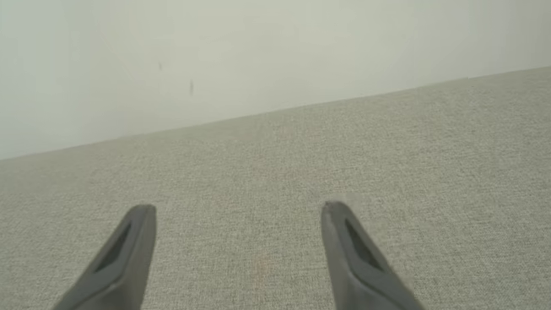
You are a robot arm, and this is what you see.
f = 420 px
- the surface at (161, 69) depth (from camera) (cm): 60
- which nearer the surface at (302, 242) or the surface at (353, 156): surface at (302, 242)
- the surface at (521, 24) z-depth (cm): 57
